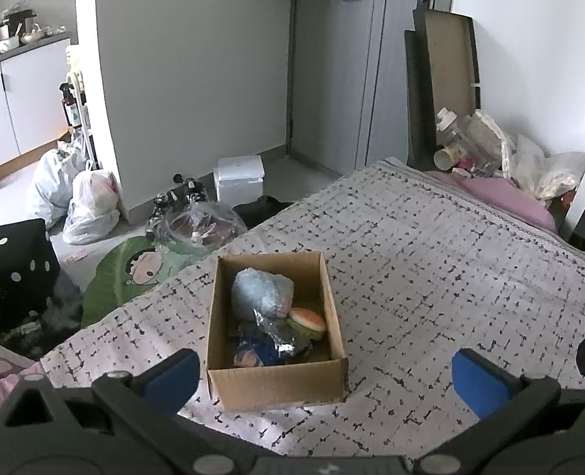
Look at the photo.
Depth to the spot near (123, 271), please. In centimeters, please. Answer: 132.0 cm
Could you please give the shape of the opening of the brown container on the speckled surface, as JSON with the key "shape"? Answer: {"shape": "rectangular"}
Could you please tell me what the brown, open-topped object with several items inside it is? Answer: A cardboard box
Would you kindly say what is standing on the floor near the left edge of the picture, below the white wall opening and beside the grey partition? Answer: Those are plastic bags that look filled with things.
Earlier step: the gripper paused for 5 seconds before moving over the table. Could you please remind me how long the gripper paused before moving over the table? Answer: 5 seconds
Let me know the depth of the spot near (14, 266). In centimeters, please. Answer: 101.4 cm
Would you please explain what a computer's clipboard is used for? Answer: It temporarily holds copied or cut content so that it can be pasted elsewhere.
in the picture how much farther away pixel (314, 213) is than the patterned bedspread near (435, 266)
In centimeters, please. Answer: 12.9 cm
